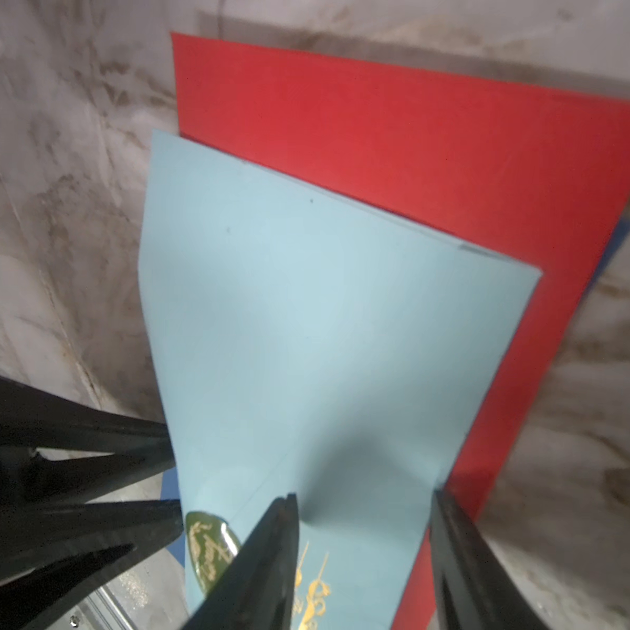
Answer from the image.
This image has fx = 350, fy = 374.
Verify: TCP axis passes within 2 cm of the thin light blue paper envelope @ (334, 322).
no
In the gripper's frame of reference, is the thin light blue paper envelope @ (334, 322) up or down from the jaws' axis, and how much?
4.4 cm up
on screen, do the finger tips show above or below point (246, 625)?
above
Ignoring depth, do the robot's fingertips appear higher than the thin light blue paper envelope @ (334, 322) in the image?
no
